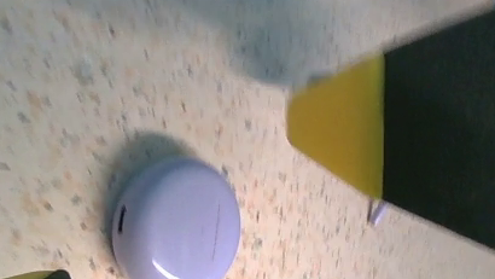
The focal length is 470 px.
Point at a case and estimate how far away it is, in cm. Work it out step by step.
Pixel: (174, 227)
Edge pixels: (110, 229), (239, 229)
Apparent span = 239 - 110 = 129 px
True span: about 4.6 cm
Depth = focal length * true span / apparent span = 470 * 4.6 / 129 = 16.8 cm
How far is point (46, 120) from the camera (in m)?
0.142
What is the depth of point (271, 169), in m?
0.227
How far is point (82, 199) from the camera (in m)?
0.149
